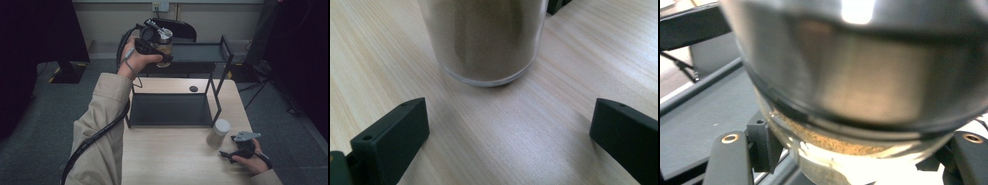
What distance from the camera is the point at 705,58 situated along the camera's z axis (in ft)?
2.256

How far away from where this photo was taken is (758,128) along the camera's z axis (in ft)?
0.235

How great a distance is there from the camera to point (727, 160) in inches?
2.22

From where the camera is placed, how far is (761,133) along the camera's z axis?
0.072 meters
